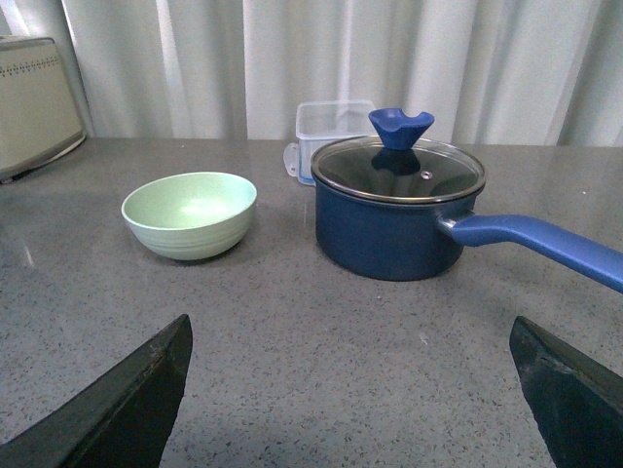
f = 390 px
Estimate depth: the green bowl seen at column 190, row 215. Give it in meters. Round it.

0.45 m

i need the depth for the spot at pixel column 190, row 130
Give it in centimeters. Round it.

76 cm

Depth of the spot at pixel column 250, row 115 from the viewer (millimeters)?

739 mm

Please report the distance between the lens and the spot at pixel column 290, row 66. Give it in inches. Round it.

27 in

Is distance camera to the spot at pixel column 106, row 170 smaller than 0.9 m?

yes

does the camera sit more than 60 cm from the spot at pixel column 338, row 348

no

